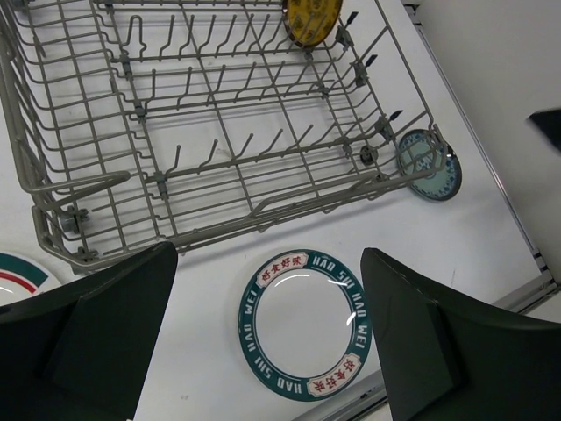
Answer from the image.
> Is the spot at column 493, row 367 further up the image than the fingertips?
No.
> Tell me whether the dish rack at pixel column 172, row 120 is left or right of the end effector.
That's left.
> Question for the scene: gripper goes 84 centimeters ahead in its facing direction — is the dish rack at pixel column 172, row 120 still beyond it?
no
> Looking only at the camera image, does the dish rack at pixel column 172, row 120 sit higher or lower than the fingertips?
The dish rack at pixel column 172, row 120 is higher in the camera image.
